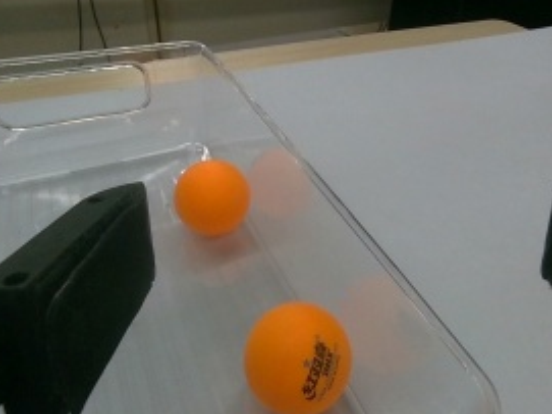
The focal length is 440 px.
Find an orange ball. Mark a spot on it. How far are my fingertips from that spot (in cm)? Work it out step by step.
Where the fingertips would meet: at (343, 198), depth ≈ 11.2 cm
Orange ball: at (298, 349), depth ≈ 15.0 cm
Ahead = object depth - fingertip depth = 15.0 - 11.2 = 3.8 cm
Right of the fingertips ≈ -1.2 cm
Down from the fingertips ≈ 5.4 cm
Distance = √(ahead² + right² + down²) = √(3.8² + (-1.2)² + 5.4²) = 6.7 cm
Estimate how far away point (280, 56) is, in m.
0.518
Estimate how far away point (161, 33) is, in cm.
142.7
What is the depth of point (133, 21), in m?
1.362
